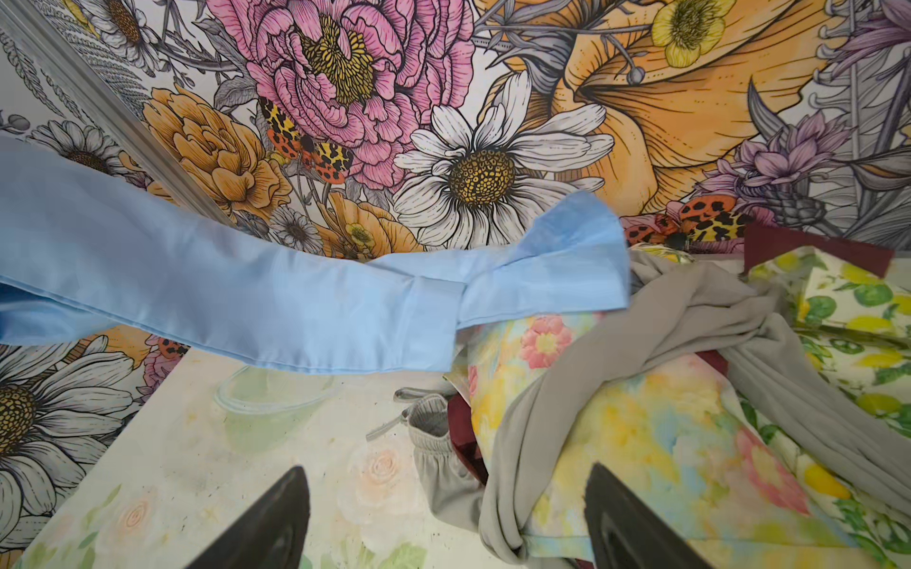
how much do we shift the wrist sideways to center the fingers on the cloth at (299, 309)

The side-to-side move that centers the gripper on the cloth at (299, 309) is 5.5 inches left.

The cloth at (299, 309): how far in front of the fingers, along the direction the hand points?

In the pointing direction, the distance still to close between the jaws and the cloth at (299, 309) is 8.3 inches.

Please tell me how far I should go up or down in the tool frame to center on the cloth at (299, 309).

In the gripper's frame, the vertical correction needed to align with the cloth at (299, 309) is 2.3 inches down.

